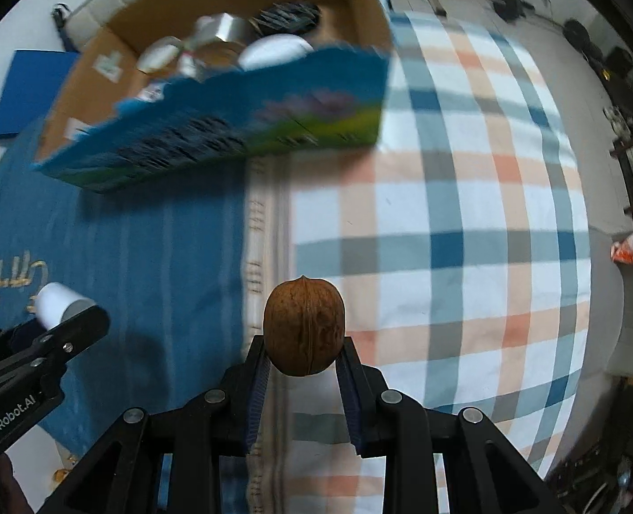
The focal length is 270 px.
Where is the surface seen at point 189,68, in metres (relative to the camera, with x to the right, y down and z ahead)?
(-0.137, -0.214, 0.228)

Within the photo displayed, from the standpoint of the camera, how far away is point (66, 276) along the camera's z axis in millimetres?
246

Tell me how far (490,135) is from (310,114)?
0.165m

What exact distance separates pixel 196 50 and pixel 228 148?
5.52 inches

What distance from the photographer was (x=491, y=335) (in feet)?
0.586

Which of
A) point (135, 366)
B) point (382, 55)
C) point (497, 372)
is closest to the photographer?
point (382, 55)

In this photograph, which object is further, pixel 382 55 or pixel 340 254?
pixel 340 254

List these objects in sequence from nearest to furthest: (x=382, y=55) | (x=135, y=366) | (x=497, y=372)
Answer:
1. (x=382, y=55)
2. (x=497, y=372)
3. (x=135, y=366)

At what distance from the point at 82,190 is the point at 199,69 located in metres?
0.216

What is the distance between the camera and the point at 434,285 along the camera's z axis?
0.190 meters

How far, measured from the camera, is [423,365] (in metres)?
0.184

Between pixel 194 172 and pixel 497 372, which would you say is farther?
pixel 194 172

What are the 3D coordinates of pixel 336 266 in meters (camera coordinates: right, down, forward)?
(0.015, 0.007, 0.202)

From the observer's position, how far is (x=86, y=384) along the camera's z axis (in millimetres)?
224

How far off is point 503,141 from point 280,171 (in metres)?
0.208

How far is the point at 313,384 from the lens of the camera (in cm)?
19.4

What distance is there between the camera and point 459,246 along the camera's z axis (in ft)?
0.626

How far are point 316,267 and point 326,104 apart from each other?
119mm

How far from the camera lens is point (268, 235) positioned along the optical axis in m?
0.212

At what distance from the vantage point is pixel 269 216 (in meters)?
0.214

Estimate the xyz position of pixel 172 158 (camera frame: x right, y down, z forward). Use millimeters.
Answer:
(-128, -91, 213)

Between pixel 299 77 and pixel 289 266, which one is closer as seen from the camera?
pixel 299 77

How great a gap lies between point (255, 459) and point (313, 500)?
0.069 metres
